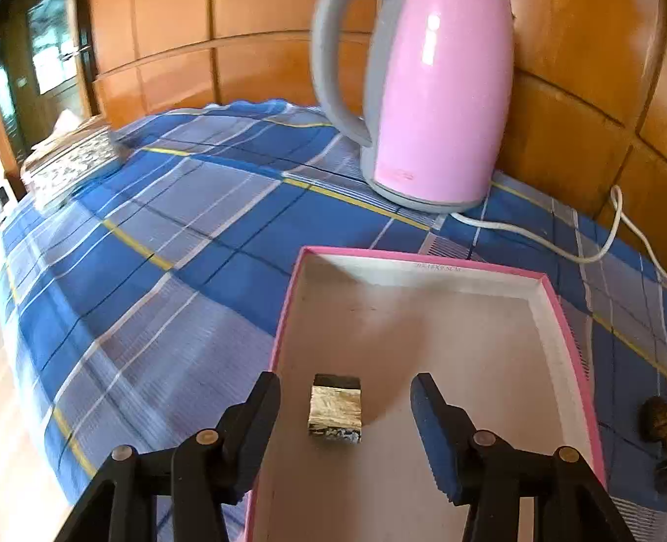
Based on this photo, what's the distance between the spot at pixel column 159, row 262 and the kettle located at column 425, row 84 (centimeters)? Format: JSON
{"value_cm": 27}

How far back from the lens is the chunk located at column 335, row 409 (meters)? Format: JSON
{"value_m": 0.13}

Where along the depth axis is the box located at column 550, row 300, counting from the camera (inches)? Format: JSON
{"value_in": 7}

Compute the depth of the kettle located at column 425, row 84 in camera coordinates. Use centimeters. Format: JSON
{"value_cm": 20}

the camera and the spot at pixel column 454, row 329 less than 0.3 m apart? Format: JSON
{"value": true}

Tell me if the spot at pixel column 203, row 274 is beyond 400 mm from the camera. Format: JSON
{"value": false}

